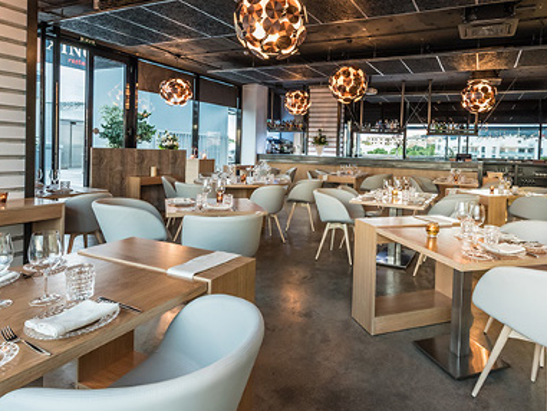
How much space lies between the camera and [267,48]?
3749 mm

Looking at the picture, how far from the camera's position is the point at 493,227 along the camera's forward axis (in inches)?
109

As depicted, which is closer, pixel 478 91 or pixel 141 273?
pixel 141 273

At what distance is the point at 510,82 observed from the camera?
38.0 ft

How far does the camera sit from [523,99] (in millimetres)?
13911

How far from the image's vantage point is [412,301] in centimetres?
353

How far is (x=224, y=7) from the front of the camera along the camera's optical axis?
5827 mm

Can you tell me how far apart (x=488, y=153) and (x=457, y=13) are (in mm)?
11668

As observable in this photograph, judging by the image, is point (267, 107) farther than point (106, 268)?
Yes

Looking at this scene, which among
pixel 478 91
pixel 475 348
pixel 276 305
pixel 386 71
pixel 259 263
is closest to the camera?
pixel 475 348

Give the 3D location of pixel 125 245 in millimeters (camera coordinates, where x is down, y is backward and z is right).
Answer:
(232, -2440, -886)

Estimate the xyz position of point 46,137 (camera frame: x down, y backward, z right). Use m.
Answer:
(-1.39, -8.06, -4.51)

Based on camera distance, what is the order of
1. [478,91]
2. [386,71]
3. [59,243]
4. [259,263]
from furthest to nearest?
[386,71] → [478,91] → [259,263] → [59,243]

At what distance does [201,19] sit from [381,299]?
533 cm

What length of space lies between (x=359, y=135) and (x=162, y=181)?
1068 centimetres

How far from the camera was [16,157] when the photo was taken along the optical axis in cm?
448

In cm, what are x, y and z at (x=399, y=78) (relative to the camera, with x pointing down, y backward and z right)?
(-387, -1149, 385)

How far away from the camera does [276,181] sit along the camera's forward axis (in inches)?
289

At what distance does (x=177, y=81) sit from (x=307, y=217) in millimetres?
4233

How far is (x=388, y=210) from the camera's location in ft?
18.1

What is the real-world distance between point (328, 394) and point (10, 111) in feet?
14.1

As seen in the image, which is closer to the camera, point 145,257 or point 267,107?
point 145,257

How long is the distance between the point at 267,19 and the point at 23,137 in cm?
305
